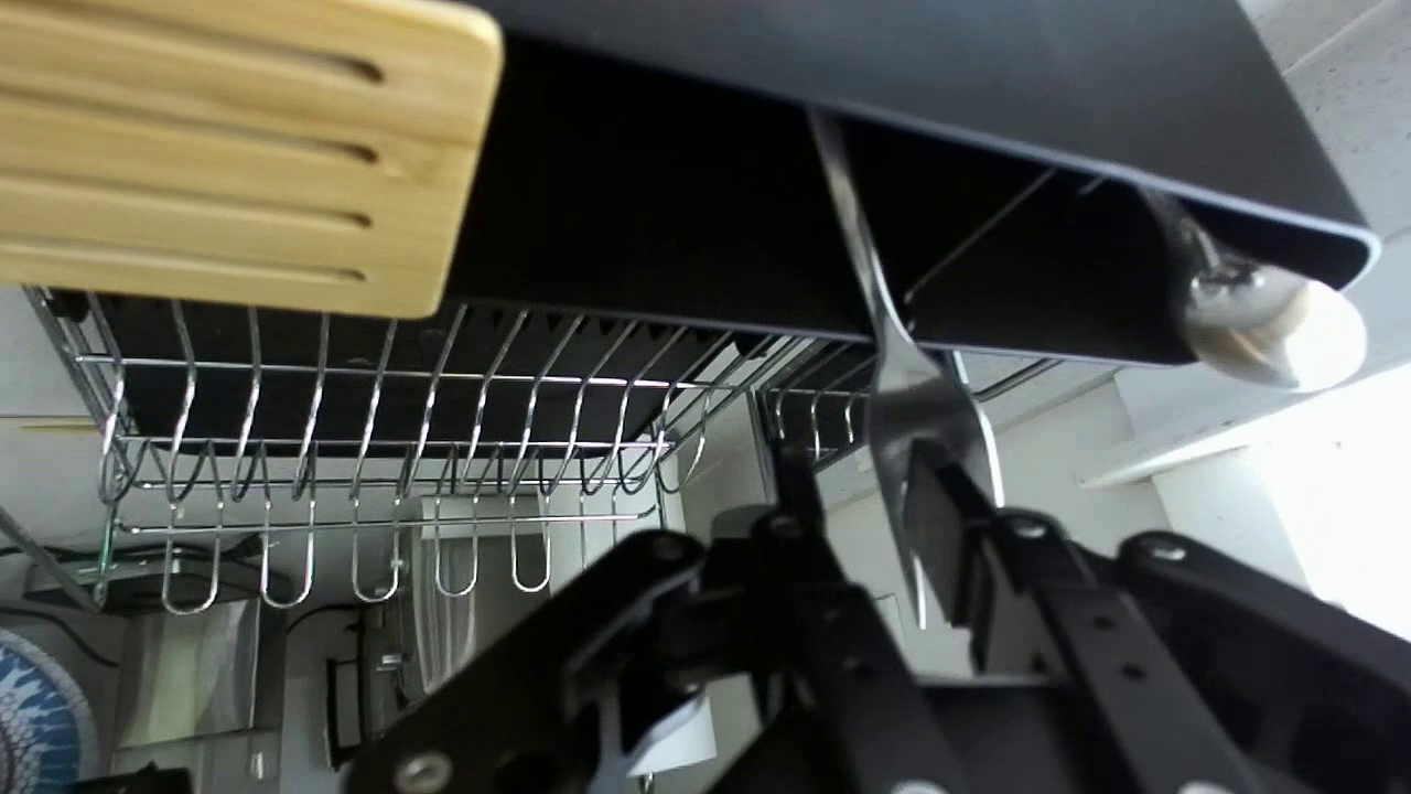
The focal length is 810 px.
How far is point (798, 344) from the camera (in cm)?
41.0
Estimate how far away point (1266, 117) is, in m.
0.165
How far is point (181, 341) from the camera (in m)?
0.326
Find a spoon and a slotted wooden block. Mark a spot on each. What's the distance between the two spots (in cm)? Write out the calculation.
Spoon: pixel (1272, 325), depth: about 19.5 cm
Slotted wooden block: pixel (243, 143), depth: about 9.4 cm
Offset across the image: about 19.0 cm
Depth offset = 19.5 - 9.4 = 10.1 cm
Distance = sqrt(offset across the image^2 + depth offset^2) = sqrt(19.0^2 + 10.1^2) = 21.5 cm
